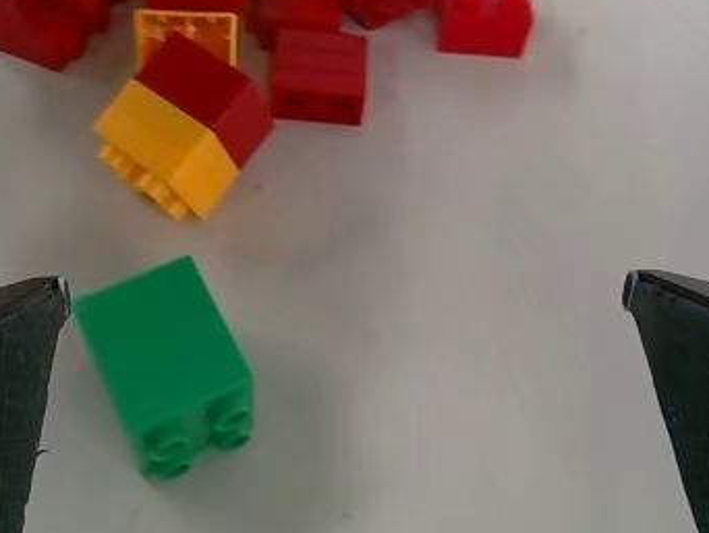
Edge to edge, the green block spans 2.9 cm.
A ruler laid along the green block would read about 4.4 cm.
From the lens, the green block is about 17.7 cm away.
